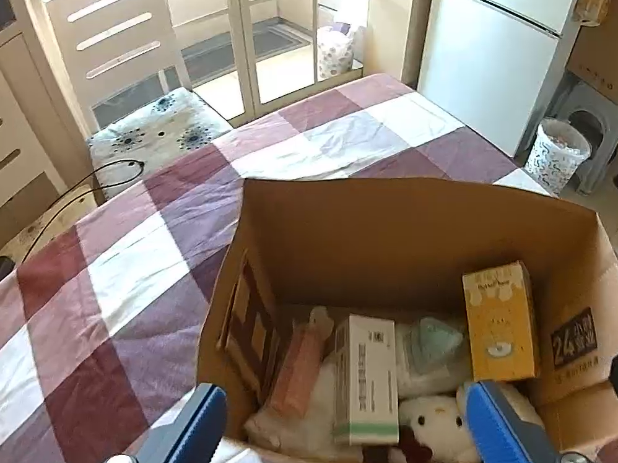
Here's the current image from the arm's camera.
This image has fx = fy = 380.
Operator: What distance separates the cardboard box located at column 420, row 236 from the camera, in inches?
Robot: 9.7
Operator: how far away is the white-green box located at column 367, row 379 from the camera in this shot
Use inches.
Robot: 9.9
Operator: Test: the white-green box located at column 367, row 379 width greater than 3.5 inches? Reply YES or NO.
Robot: NO
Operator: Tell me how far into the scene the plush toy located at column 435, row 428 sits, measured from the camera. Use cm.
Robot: 25.2
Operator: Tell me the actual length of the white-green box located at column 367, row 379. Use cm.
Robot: 8.9
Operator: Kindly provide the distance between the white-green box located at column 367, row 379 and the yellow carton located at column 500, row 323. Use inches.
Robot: 3.9
